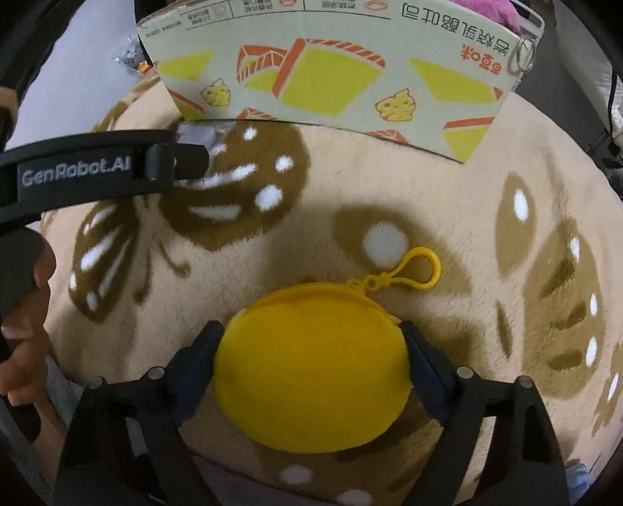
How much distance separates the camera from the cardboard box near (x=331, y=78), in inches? I'd say 4.4 in.
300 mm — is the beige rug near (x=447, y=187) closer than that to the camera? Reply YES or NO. YES
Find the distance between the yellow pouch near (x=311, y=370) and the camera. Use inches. I'd say 3.3 in.
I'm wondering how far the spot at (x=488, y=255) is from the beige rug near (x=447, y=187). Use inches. Looks like 2.1 in.
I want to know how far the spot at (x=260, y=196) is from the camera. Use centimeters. About 14.8 cm from the camera.
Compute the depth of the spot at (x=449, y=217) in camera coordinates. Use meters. Somewhere near 0.135 m.
